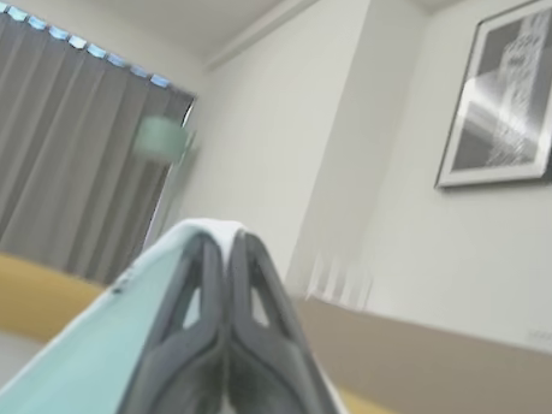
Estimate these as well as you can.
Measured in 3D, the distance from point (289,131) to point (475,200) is 89 cm.
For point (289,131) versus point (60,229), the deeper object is point (60,229).
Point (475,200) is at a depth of 181 cm.
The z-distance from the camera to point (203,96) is 378 cm.
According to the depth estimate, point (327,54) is 242 cm from the camera.
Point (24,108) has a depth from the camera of 341 cm.
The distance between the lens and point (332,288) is 201 cm.
